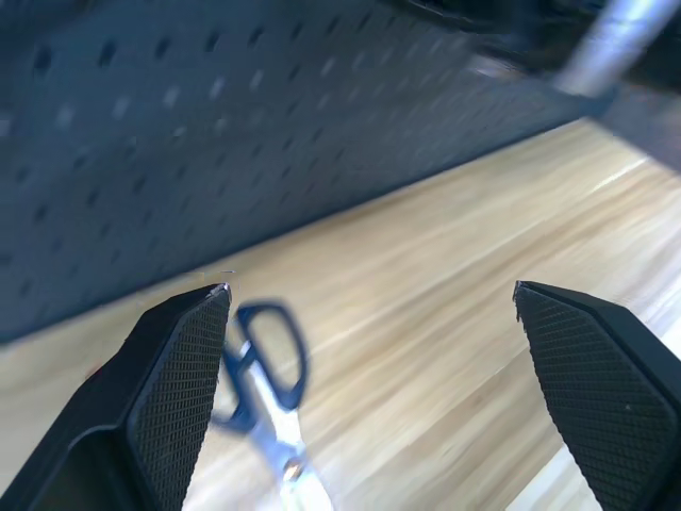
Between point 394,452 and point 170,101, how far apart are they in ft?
0.746

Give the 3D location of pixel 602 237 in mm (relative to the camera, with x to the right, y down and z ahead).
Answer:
(254, -18, 401)

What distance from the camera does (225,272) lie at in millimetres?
309

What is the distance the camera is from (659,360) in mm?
65

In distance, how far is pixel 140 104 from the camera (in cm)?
19.5

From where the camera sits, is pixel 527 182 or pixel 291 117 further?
pixel 527 182

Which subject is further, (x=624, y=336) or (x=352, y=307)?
(x=352, y=307)

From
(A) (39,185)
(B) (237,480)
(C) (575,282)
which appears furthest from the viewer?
(C) (575,282)

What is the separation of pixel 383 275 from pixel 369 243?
0.111ft

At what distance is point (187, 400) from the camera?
0.250ft

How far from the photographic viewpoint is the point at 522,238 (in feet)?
1.256

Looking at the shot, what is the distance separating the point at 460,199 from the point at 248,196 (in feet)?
0.703

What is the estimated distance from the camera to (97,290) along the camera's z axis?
0.873 ft

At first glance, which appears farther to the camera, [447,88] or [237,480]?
[447,88]

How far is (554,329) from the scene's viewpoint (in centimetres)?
8.9

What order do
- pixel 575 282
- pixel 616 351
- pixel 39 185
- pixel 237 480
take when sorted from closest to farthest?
pixel 616 351 → pixel 39 185 → pixel 237 480 → pixel 575 282

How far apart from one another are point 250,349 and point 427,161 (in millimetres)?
243

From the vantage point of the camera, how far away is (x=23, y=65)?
15.7cm

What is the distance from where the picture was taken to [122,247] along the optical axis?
0.254 metres

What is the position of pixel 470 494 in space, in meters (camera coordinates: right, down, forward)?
(0.075, 0.136, 0.238)

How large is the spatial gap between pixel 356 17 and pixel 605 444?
234 mm

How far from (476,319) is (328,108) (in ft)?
0.614

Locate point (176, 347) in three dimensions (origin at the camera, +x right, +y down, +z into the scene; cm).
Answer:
(-2.8, 1.6, 7.2)
